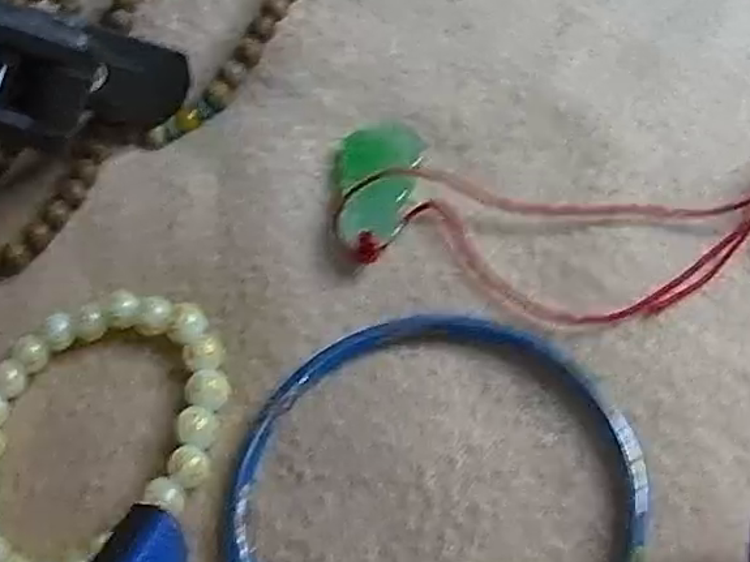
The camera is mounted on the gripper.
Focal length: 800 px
The physical width of the green pendant @ x=371, y=218 comes out to 0.017 meters.
